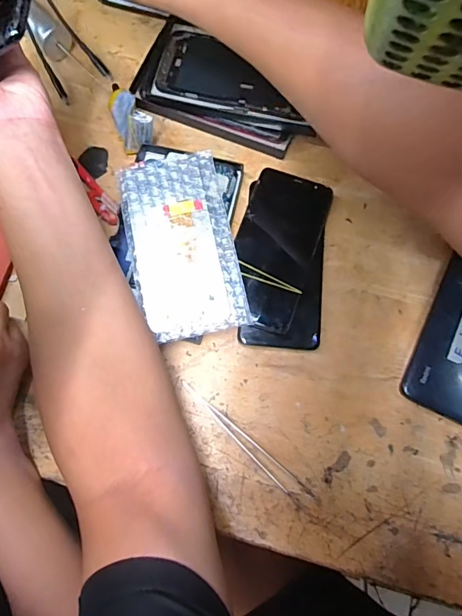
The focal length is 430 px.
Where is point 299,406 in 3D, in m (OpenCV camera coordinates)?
(0.059, 0.084, 0.368)

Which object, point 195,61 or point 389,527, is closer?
point 389,527

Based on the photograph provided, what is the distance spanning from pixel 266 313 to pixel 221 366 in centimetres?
6.2

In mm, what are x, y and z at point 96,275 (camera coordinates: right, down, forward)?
(-95, -23, 304)

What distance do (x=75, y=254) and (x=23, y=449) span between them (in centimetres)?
17.2

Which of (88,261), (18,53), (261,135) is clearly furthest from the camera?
(261,135)

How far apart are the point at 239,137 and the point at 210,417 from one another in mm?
275

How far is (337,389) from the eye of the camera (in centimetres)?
37.2

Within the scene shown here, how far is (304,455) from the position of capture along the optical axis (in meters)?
0.357

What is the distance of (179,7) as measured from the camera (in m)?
0.312

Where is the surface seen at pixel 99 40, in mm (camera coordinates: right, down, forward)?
(-142, -290, 462)

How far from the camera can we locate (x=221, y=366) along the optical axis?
37.8 cm

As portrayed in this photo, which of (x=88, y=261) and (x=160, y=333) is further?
(x=160, y=333)

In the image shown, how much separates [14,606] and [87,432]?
0.166 meters

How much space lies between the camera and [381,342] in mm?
384

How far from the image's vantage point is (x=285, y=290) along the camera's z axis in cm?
37.7

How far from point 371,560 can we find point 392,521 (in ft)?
0.111

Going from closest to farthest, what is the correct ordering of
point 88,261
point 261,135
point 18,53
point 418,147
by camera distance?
point 418,147 < point 88,261 < point 18,53 < point 261,135

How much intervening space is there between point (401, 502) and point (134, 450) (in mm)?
220

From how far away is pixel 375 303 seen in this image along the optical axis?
391mm

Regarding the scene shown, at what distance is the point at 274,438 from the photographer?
1.184 ft

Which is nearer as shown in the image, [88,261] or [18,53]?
[88,261]

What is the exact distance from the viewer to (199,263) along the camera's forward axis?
1.223 ft
